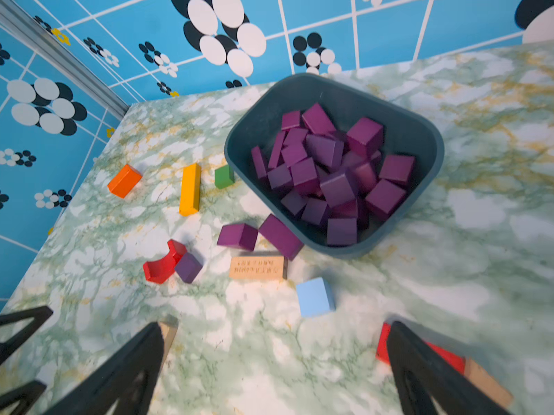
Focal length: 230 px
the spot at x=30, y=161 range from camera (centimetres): 52.7
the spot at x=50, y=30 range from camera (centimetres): 50.0
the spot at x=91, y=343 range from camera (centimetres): 34.1
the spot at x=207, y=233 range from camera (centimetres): 34.9
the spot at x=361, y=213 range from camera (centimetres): 26.1
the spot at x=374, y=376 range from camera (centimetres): 21.6
